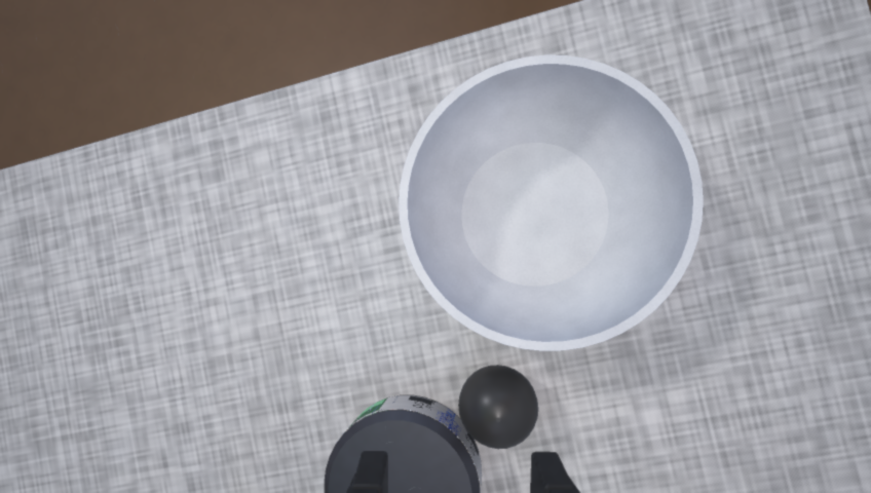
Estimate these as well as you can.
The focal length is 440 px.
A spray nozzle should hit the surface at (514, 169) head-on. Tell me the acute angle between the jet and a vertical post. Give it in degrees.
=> 0
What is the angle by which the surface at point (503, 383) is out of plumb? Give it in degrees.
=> 40
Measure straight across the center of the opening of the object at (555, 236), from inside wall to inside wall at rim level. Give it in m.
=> 0.127
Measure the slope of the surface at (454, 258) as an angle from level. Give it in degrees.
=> 56
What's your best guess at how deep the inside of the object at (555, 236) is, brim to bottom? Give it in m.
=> 0.057
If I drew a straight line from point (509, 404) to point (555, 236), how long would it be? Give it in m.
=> 0.097
